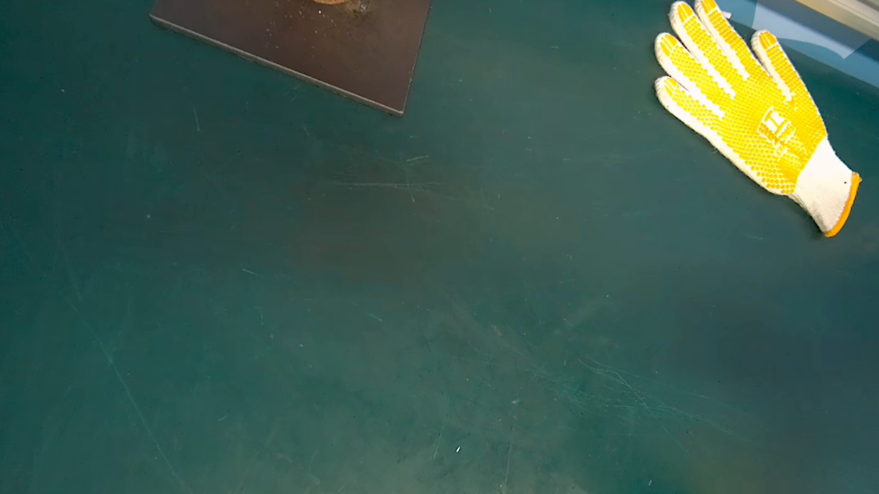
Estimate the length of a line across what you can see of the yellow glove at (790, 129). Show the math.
Physical size: about 20.4 cm
Edges: (677, 37), (858, 185)
Size in the image = sqrt((858 - 677)^2 + (185 - 37)^2) = 234 px
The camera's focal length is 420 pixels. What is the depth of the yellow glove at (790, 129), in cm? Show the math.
Distance = focal length * physical size / size in the image = 420 * 20.4 / 234 = 36.6 cm
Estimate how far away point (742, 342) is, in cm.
32.3
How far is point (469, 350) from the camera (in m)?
0.257
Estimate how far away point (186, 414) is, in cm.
20.8
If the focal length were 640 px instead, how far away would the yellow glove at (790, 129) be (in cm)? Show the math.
Distance = focal length * physical size / size in the image = 640 * 20.4 / 234 = 55.8 cm
